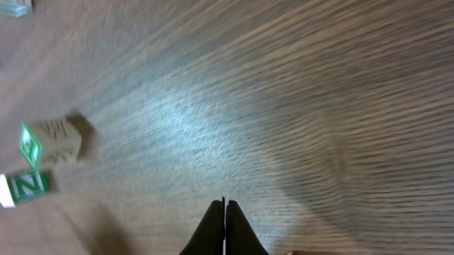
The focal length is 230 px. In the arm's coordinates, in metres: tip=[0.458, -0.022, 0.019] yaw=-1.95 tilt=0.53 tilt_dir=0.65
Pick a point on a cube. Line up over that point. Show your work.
Cube: pixel (50, 137)
Where the gripper would land: (250, 185)
Gap right in the picture ≈ -0.153 m
Gap up in the picture ≈ 0.013 m
Picture right, in the arm's axes = (cos(yaw), sin(yaw)) = (cos(-1.95), sin(-1.95)) = (-0.370, -0.929)
Picture up, in the arm's axes = (-sin(yaw), cos(yaw)) = (0.929, -0.370)
Move = gap right · picture right + gap up · picture up = -0.153 · (-0.370, -0.929) + 0.013 · (0.929, -0.370) = (0.069, 0.137) m
Goal = tip + move = (0.458, -0.022) + (0.069, 0.137) = (0.527, 0.115) m
Distance to move = √(0.069² + 0.137²) = 0.153 m
Already lined up (within 0.02 m)? 0.153 ≥ 0.02, so no
